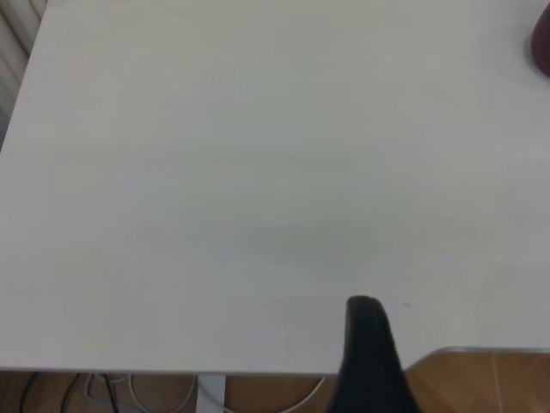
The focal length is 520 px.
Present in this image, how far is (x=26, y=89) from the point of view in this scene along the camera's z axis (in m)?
0.600

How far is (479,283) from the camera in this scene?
1.556 feet

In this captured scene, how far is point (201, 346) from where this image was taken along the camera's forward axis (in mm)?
461

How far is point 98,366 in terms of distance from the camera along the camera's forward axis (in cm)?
45.9

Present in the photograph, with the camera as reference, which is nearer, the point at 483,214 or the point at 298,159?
the point at 483,214

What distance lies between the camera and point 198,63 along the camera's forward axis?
1.992 ft

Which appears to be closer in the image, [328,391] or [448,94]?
[328,391]

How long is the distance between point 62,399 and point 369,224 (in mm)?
1156

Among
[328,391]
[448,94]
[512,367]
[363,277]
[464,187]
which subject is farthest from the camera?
[512,367]

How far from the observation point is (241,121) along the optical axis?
22.35 inches

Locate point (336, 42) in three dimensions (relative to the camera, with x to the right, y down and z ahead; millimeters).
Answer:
(64, -197, 613)

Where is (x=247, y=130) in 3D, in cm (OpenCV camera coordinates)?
(-3.6, -8.8, 56.2)

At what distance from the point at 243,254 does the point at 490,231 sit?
232mm

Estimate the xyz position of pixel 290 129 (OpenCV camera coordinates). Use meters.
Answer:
(0.010, -0.089, 0.560)

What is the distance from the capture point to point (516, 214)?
503mm

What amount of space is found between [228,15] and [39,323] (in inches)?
15.94

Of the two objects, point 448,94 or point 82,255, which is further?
point 448,94

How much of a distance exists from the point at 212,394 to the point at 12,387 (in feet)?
1.724

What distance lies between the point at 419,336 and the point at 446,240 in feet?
0.317

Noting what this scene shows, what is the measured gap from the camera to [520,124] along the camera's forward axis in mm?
550

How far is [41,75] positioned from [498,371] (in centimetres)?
114.8

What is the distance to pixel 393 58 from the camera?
0.597m

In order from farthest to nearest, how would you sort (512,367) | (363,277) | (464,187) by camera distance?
(512,367) > (464,187) > (363,277)
